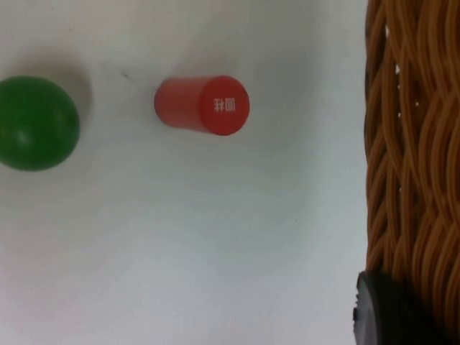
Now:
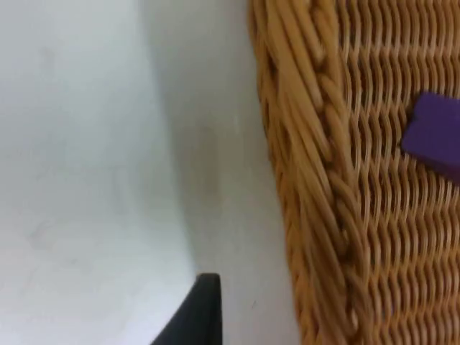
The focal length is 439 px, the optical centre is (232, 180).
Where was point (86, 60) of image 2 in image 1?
out of view
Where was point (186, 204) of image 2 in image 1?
out of view
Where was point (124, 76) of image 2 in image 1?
out of view
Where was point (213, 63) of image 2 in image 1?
out of view
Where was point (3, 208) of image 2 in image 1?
out of view
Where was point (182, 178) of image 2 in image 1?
out of view
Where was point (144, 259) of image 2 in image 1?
out of view
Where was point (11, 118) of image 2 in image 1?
out of view
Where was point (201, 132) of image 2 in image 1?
out of view
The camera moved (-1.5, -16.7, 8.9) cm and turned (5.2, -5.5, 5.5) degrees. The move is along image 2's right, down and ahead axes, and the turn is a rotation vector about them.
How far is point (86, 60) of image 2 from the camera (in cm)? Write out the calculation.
In image 1: out of view, so can't triangulate
Depth ≈ 15.5 cm
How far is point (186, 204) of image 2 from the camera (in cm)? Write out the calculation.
In image 1: out of view, so can't triangulate
Depth ≈ 17.2 cm
